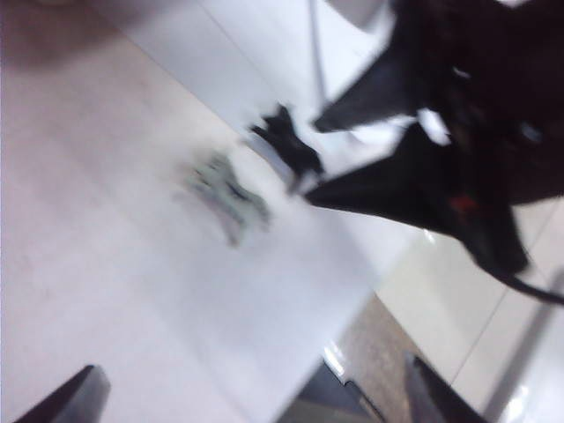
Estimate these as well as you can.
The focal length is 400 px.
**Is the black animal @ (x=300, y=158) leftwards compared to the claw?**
no

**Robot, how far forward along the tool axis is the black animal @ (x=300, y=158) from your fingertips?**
0.194 meters

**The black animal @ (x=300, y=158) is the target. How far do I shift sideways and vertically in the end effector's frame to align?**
right by 0.015 meters, then down by 0.021 meters

